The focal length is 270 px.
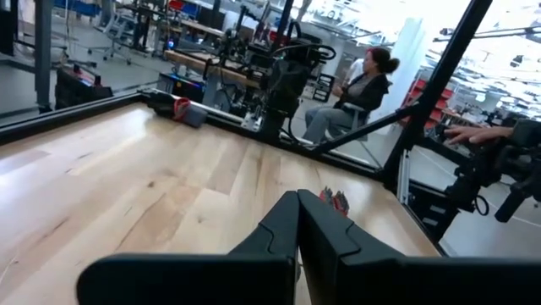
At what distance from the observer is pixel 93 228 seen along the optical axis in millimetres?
297

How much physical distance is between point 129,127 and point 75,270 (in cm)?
37.5

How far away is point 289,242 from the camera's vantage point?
6.4 centimetres

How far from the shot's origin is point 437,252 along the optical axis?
494 millimetres

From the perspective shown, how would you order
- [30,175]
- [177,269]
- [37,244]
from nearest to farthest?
[177,269] < [37,244] < [30,175]

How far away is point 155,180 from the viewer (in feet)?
1.374

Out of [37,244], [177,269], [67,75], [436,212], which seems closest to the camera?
[177,269]

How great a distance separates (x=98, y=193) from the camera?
0.351 m

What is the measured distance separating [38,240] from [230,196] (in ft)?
0.799

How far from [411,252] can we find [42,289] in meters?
0.494

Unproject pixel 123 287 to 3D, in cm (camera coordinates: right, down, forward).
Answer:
(-2.0, 1.7, 3.6)

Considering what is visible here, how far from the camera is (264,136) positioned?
2.472 feet

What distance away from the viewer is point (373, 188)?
69.9 centimetres

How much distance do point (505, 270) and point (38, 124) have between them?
0.587m

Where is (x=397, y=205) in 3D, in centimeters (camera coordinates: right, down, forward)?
(30.0, 12.1, 65.1)

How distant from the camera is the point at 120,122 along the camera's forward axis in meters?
0.576

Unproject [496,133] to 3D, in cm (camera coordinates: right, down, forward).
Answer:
(62.0, -5.9, 74.7)

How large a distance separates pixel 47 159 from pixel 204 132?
33.9 centimetres

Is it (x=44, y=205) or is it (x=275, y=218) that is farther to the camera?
(x=44, y=205)

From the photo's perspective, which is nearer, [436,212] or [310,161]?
[310,161]

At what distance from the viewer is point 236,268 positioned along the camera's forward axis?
0.035 meters

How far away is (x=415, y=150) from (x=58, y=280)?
80.9cm

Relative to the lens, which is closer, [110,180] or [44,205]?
[44,205]
